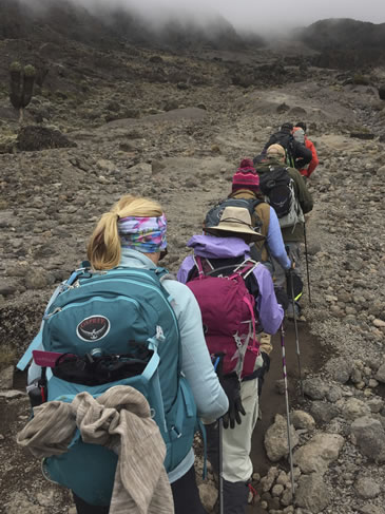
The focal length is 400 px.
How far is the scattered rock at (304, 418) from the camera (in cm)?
346.5
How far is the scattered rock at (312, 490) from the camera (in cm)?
278.7
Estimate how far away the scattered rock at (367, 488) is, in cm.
280.1
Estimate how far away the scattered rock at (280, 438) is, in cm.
324.6
